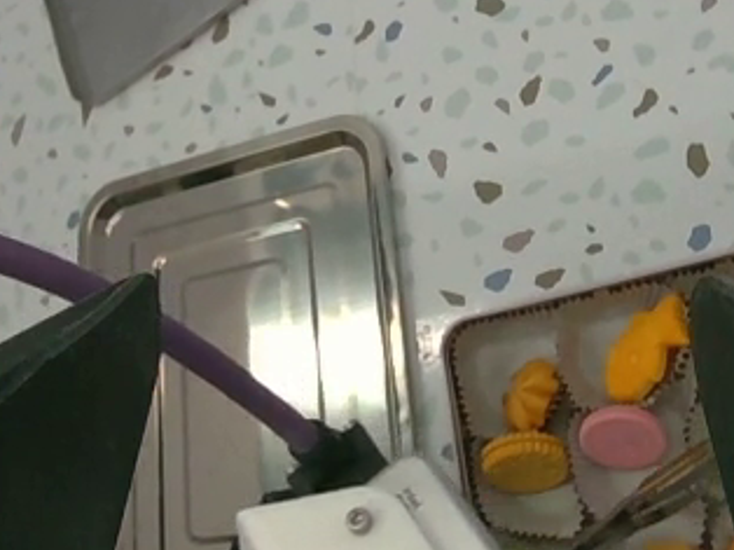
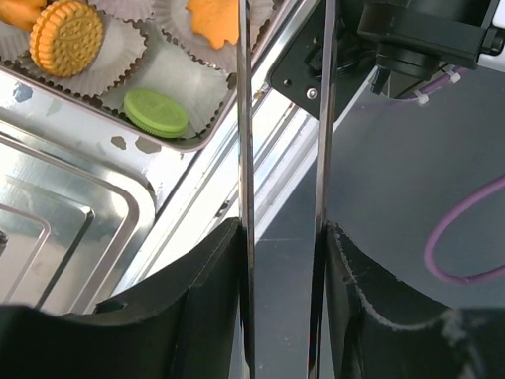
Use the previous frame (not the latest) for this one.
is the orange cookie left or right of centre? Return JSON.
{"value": "right"}

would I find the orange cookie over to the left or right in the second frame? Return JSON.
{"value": "left"}

